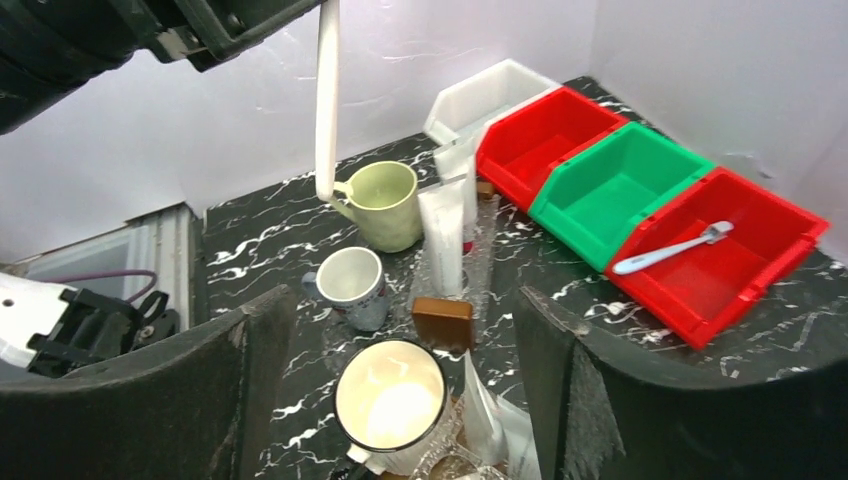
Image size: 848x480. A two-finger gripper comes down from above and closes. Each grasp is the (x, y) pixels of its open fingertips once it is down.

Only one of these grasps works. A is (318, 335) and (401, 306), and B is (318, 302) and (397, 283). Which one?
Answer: B

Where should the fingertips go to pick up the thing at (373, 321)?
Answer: [[320, 311], [395, 276]]

